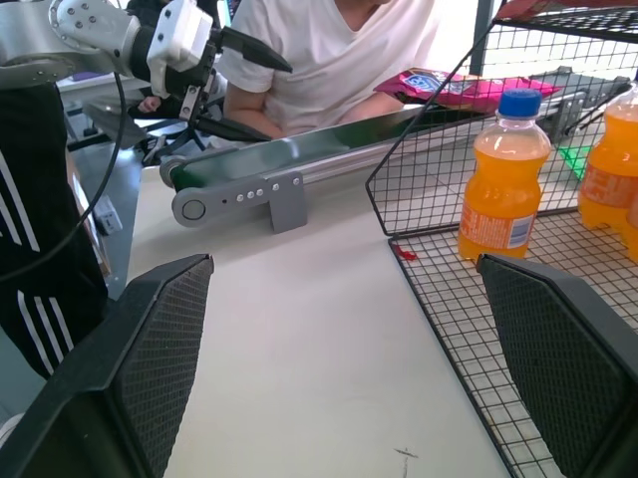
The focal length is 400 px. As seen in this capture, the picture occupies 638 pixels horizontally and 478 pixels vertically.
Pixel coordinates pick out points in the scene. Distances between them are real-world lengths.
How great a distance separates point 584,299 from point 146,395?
3.01 inches

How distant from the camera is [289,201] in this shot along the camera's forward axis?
1.434ft

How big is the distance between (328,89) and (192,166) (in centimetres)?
48.9

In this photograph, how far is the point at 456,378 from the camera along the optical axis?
0.274 m

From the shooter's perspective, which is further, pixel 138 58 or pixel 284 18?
pixel 284 18

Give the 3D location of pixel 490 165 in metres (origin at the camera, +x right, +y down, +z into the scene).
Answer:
(0.140, -0.057, 0.311)

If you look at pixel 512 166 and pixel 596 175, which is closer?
pixel 512 166

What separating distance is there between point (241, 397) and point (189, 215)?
19.5cm

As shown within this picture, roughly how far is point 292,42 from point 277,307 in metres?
0.638

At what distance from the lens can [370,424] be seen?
0.830 ft

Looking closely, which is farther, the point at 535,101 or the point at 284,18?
the point at 284,18

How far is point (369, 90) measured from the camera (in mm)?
874

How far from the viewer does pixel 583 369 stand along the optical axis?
0.064 meters

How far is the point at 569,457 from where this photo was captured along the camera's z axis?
0.220 ft

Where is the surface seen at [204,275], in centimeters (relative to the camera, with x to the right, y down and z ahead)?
(-2.6, 0.9, 9.4)

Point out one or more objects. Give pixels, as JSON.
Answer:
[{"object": "bag", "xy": [455, 88]}]

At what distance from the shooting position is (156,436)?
6.6cm

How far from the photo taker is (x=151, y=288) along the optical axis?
0.239 ft
